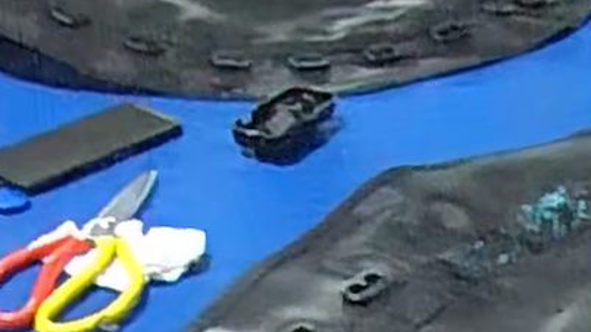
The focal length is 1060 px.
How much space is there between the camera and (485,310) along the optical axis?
68.4cm

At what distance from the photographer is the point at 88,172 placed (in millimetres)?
858

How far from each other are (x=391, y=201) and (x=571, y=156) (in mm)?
150

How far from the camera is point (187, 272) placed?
0.727 meters

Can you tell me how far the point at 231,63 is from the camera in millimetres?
1086

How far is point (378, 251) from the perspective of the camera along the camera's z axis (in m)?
0.747

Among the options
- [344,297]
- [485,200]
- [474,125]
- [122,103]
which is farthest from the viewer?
[474,125]

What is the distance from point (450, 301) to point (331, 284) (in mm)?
79

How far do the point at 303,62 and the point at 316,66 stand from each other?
0.074ft

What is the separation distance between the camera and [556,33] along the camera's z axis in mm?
1213

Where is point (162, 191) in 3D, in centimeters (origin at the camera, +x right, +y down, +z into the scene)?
(-10.3, 2.0, 81.7)

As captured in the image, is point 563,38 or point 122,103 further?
point 563,38

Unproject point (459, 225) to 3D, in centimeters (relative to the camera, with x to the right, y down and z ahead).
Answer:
(11.8, 4.3, 76.8)

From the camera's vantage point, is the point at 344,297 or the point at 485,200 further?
the point at 485,200

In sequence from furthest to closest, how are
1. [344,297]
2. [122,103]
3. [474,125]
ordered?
[474,125]
[122,103]
[344,297]

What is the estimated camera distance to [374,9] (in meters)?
1.171

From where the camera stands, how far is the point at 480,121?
1.113 metres

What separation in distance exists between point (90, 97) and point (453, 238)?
398mm

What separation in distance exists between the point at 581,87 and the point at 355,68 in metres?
0.295

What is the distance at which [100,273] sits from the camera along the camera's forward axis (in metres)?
0.720

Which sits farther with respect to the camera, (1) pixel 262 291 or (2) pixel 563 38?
(2) pixel 563 38

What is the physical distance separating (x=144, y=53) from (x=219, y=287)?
0.391 m

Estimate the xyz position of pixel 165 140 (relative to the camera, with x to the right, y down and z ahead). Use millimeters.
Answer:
(-114, -23, 927)
